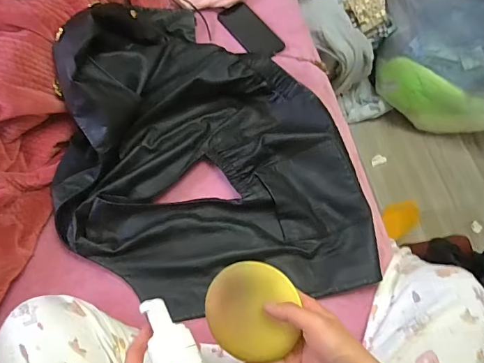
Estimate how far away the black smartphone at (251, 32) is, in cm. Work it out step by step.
Edge pixels: (225, 8), (273, 56)
Actual size across the line of sight: about 15.3 cm
Size in pixels = sqrt((273 - 225)^2 + (56 - 8)^2) = 68 px
Focal length: about 390 px
Distance = focal length * actual size / size in pixels = 390 * 15.3 / 68 = 87.8 cm
